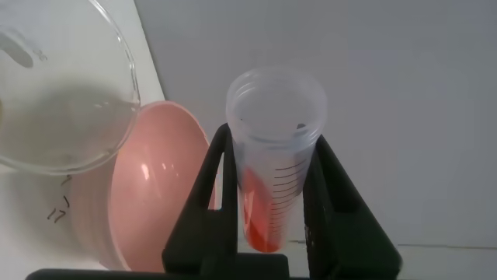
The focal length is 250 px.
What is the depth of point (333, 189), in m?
0.09
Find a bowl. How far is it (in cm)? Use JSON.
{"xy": [128, 197], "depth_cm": 22.9}
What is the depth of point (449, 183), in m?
0.29
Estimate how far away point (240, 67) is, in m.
0.29
